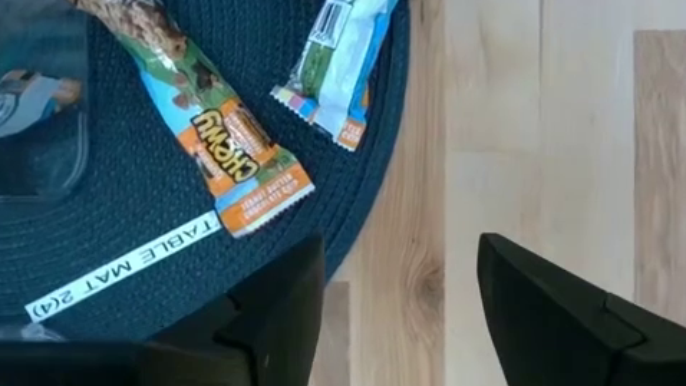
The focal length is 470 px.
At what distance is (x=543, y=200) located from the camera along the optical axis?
0.688 ft

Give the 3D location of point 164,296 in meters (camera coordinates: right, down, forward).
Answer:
(-0.081, 0.047, 0.217)

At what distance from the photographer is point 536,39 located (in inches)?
8.16

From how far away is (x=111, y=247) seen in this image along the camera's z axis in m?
0.216

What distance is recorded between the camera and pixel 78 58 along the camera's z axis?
211mm

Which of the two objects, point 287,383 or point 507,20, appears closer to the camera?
point 287,383

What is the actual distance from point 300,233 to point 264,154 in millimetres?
40

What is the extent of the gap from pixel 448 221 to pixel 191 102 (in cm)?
12.2

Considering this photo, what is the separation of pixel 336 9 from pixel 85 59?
0.117 m

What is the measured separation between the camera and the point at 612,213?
0.209 meters

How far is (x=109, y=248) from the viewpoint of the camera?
0.708 ft

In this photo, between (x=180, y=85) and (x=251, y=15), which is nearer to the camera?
(x=180, y=85)

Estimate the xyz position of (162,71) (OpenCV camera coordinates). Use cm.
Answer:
(-7.2, -4.9, 18.7)

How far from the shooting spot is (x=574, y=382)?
0.217ft

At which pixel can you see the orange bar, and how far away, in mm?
(180, 101), 190 mm

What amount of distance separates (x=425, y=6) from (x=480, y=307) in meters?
0.140

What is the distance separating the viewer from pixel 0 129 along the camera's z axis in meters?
0.185

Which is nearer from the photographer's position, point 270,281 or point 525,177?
point 270,281
